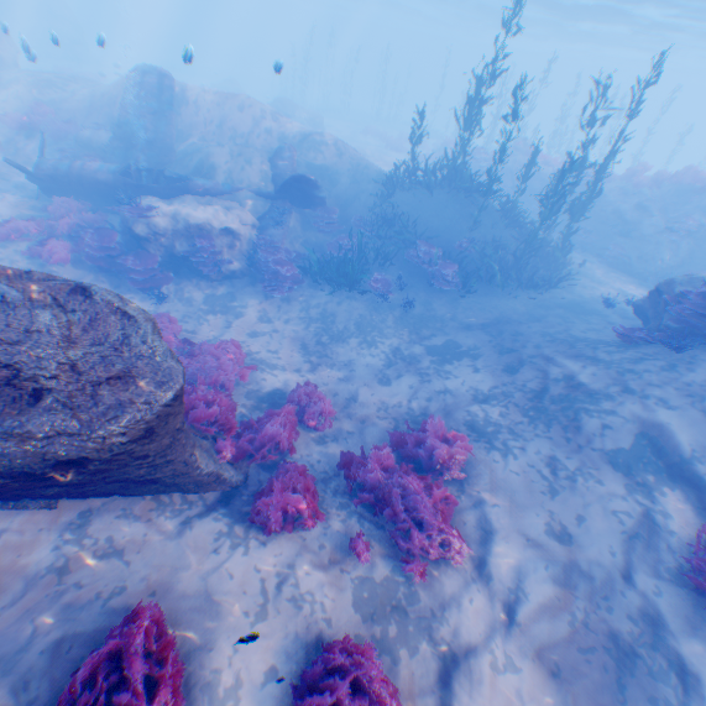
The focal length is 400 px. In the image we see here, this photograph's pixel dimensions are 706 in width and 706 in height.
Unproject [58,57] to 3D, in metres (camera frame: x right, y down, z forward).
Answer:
(-31.01, -31.21, 41.58)

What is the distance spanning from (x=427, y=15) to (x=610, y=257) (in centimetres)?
5737

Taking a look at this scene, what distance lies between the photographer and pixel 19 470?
437 centimetres

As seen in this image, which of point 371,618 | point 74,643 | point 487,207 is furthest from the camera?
point 487,207

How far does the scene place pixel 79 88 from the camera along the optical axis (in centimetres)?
2180

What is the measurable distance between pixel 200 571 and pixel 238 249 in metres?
11.6

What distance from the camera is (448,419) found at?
361 inches

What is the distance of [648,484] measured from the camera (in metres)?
6.91

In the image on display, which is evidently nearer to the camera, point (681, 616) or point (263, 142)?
point (681, 616)

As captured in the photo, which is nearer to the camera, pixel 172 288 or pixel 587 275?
pixel 172 288

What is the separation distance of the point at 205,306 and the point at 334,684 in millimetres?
11551

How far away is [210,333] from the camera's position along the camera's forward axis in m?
12.1

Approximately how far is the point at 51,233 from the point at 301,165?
9723 mm

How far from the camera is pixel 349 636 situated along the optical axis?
4.45m

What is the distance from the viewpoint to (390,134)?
42484mm

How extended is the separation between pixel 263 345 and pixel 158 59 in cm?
7810

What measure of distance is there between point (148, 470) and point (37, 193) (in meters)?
16.2

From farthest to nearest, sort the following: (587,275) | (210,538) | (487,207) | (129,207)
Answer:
(587,275)
(487,207)
(129,207)
(210,538)

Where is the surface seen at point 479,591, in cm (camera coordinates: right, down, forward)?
(187, 353, 590)

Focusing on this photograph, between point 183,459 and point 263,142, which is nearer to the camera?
point 183,459

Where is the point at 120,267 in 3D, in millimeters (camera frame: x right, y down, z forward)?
(-7440, -2745, 12747)

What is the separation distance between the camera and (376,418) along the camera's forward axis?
370 inches

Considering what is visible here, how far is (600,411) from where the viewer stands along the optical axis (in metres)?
8.22
